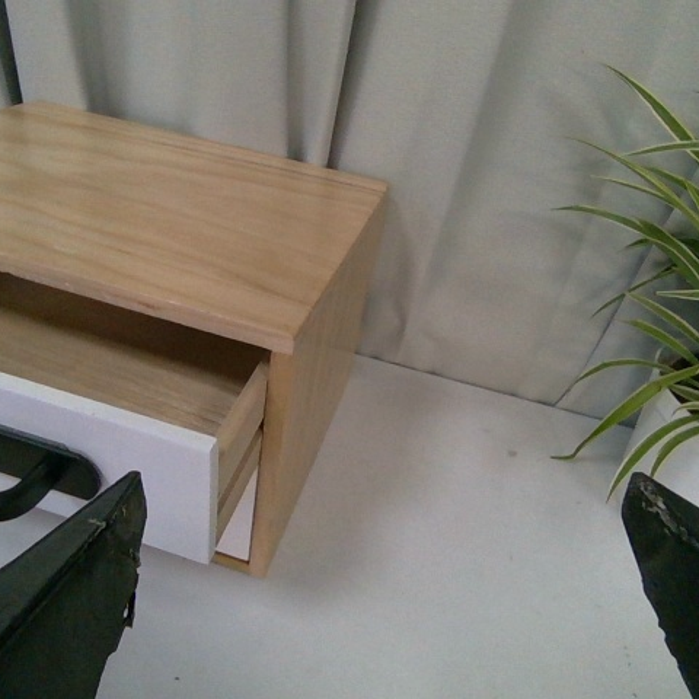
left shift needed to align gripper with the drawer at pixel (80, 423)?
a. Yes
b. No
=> a
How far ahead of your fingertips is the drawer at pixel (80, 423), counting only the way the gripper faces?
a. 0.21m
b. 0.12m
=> b
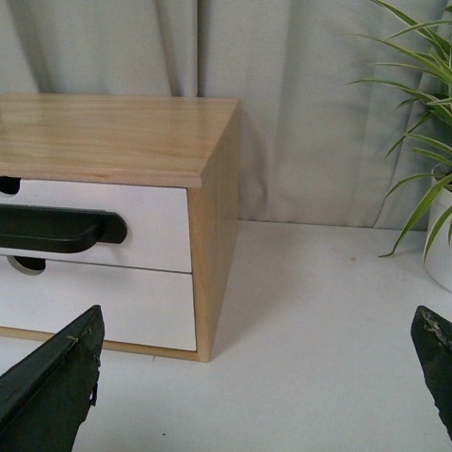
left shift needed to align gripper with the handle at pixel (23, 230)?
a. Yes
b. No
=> a
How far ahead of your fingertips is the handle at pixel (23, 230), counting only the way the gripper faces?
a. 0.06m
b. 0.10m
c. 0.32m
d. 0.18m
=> d
